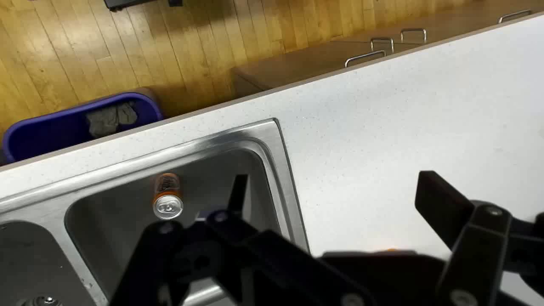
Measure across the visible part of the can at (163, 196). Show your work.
Physical span ≈ 4.9 cm
Opposite edges: (154, 196), (181, 196)
Span in the image = 181 − 154 = 27 px
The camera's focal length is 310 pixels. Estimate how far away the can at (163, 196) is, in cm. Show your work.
Depth = focal length × physical span / span in the image = 310 × 4.9 / 27 = 56.3 cm
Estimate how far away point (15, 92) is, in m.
1.17
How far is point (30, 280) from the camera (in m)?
0.67
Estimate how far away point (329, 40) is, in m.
1.44
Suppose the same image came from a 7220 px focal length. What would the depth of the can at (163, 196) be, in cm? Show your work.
Depth = focal length × physical span / span in the image = 7220 × 4.9 / 27 = 1310.3 cm
